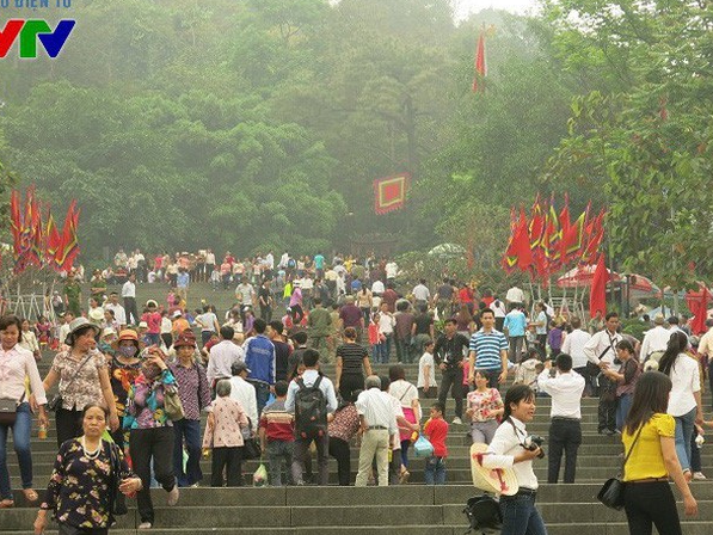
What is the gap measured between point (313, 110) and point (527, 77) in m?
17.4

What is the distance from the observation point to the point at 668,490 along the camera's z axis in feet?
37.2

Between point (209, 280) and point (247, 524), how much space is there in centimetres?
4225

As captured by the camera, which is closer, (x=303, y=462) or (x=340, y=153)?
(x=303, y=462)

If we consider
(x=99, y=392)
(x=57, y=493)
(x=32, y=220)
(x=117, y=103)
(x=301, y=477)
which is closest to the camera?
(x=57, y=493)

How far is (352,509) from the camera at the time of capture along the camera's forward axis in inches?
647

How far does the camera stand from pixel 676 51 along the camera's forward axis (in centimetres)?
4044

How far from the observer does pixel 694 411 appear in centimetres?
1740

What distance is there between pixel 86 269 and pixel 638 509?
5280cm

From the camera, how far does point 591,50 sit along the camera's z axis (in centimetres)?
5273

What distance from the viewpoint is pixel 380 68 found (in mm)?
70665

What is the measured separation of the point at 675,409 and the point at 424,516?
270 centimetres

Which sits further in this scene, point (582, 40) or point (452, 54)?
point (452, 54)

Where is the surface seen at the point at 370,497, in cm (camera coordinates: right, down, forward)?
(14, 217, 1696)

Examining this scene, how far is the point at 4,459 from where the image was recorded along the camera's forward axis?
51.3 feet

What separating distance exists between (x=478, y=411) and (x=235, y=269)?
37.2 meters

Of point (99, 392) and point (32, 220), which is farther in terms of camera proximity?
point (32, 220)

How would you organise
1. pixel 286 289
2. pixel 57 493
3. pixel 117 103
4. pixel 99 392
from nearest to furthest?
pixel 57 493 → pixel 99 392 → pixel 286 289 → pixel 117 103

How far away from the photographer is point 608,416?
2095cm

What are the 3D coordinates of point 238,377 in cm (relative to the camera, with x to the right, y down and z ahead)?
(-120, 113, 1833)

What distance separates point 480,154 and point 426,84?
51.0 ft

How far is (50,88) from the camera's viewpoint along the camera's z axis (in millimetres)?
64075

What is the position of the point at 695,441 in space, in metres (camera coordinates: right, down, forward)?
(3.49, 1.79, 18.48)
